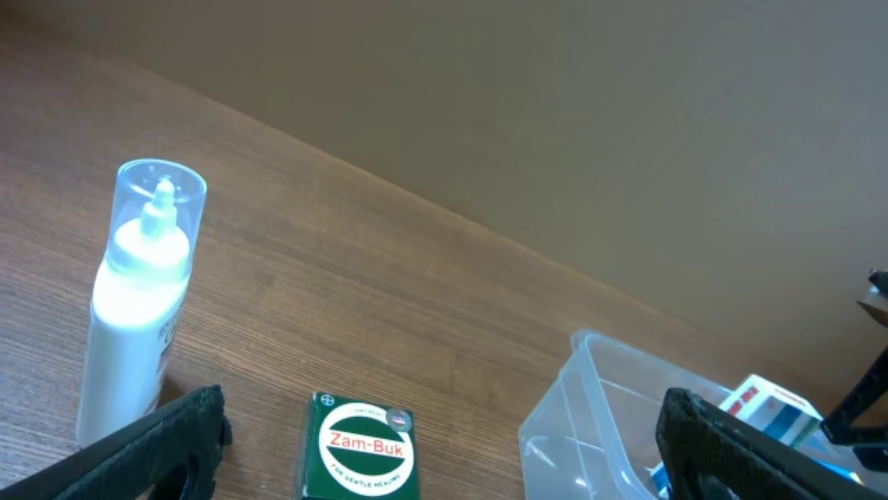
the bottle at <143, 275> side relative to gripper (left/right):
Left
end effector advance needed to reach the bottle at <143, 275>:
68mm
